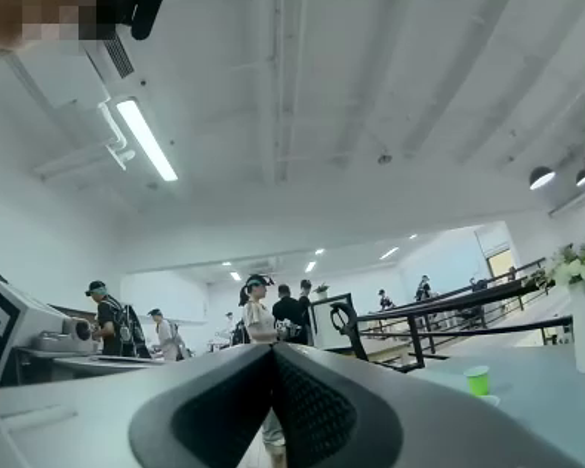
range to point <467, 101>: 2.88 m
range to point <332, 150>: 3.65 m
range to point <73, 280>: 2.18 m
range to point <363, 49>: 2.12 m
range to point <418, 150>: 3.84 m
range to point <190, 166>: 3.19 m
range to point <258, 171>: 3.66 m
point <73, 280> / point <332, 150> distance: 4.39 m
